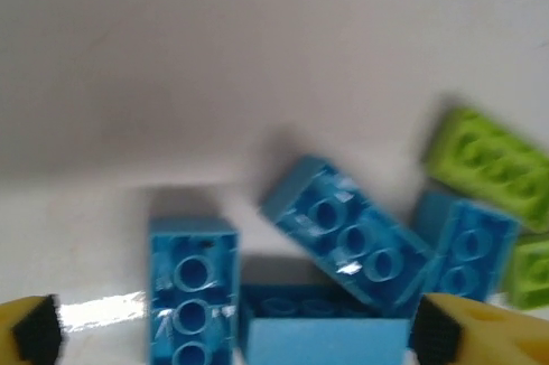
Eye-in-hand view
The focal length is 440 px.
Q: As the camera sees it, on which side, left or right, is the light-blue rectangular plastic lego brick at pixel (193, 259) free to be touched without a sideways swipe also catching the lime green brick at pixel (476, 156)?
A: left
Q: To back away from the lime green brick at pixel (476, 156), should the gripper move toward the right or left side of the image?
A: left
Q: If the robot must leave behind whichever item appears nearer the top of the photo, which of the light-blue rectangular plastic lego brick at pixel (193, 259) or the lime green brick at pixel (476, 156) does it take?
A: the light-blue rectangular plastic lego brick
